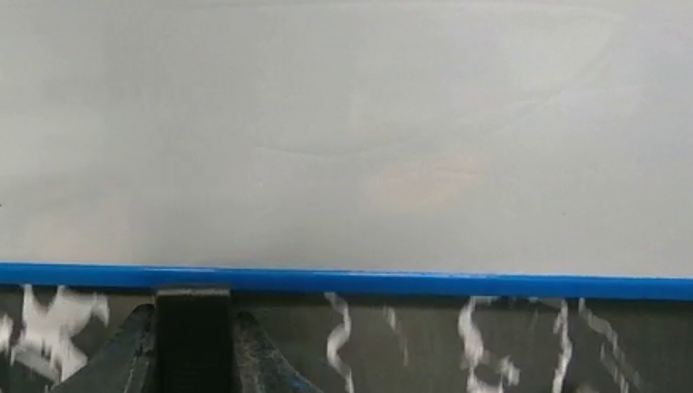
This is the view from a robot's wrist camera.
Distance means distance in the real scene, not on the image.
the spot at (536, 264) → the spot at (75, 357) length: 4 in
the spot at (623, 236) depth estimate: 6 in
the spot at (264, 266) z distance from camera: 6 in
